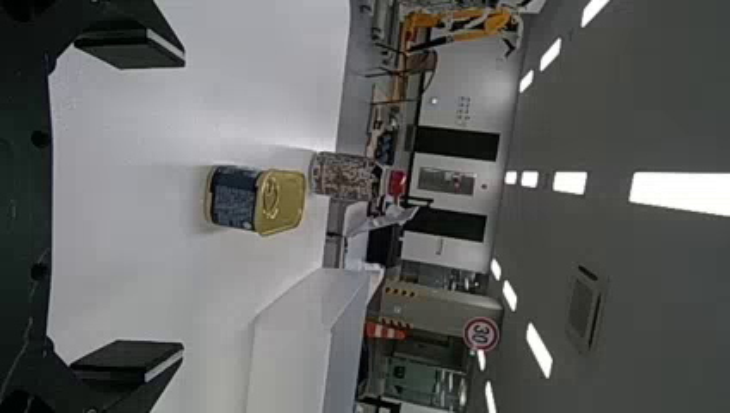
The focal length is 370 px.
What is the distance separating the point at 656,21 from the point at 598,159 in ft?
4.583

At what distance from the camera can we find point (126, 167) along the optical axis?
222mm

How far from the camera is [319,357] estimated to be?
0.418 meters

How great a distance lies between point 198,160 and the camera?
0.945 feet

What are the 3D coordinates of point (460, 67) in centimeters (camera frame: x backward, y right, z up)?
(-795.1, 203.4, 294.2)

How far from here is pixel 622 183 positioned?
3.557 meters

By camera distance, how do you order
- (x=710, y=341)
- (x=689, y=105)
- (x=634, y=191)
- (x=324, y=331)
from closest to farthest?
(x=324, y=331) → (x=710, y=341) → (x=689, y=105) → (x=634, y=191)

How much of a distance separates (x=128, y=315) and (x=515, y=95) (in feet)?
28.194

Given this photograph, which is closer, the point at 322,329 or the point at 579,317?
the point at 322,329

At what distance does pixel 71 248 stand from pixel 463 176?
8609mm

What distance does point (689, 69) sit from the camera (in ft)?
9.356

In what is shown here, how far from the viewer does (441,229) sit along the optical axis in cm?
873.5

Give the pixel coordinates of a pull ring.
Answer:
[271,197]

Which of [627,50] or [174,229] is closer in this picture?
[174,229]

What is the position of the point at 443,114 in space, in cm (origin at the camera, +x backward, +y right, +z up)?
(-820.4, 171.4, 200.2)

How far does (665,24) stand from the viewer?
3.274m

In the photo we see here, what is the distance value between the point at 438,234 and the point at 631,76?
18.104 feet

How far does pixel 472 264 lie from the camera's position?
339.80 inches
